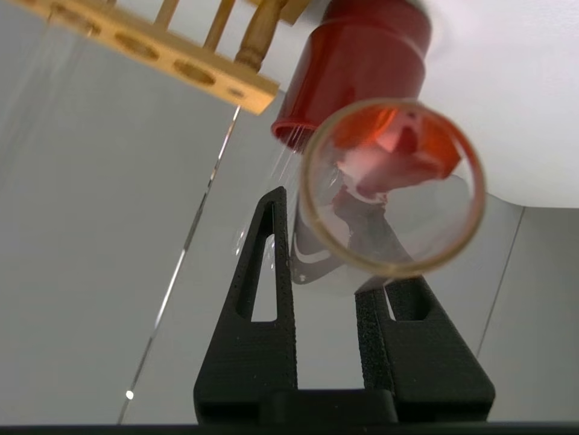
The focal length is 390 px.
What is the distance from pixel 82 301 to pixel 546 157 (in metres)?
0.460

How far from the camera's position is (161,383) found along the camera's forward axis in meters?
0.411

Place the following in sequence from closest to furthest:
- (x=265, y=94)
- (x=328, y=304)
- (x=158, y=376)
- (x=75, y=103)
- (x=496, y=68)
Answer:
1. (x=265, y=94)
2. (x=496, y=68)
3. (x=75, y=103)
4. (x=158, y=376)
5. (x=328, y=304)

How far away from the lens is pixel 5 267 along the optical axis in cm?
35.7

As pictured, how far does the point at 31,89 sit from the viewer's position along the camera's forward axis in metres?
0.351

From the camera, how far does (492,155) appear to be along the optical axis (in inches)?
15.48

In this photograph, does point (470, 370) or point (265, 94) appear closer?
point (470, 370)

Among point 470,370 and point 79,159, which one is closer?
point 470,370

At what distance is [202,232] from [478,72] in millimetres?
288

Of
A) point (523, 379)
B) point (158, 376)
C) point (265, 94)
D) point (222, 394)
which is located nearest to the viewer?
point (222, 394)

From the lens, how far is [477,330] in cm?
54.4

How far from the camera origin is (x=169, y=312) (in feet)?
1.333

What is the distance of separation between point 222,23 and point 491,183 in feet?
1.285

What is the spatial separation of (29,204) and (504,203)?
574 mm

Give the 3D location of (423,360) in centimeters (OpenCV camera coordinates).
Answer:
(2.5, 2.6, 7.2)

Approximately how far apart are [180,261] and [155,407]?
0.158m

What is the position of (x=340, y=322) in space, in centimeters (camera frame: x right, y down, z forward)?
(6.2, 12.6, 47.1)

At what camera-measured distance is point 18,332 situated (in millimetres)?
364

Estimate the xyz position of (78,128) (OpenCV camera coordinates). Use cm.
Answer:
(-20.1, -8.5, 36.6)

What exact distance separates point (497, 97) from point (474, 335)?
0.375 meters

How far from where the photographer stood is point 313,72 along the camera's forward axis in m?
0.218

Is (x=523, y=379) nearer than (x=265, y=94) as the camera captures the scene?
No

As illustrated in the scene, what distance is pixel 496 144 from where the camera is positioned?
365mm
